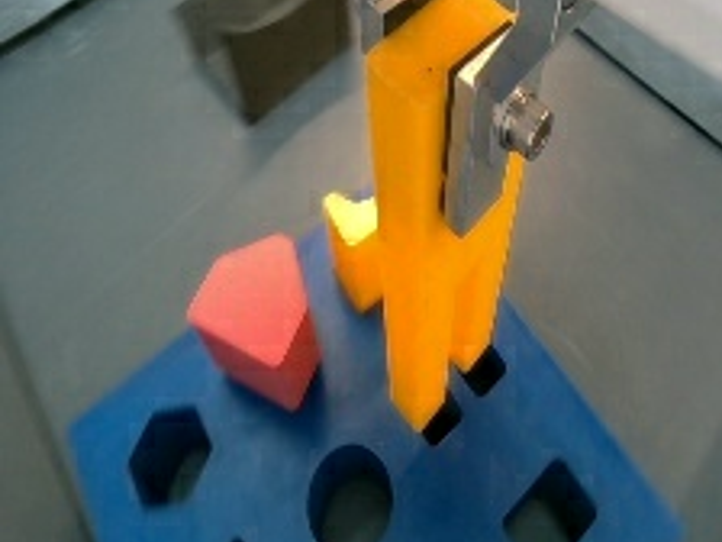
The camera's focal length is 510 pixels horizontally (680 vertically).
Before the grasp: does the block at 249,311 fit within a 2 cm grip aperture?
No
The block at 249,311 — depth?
23.8 cm
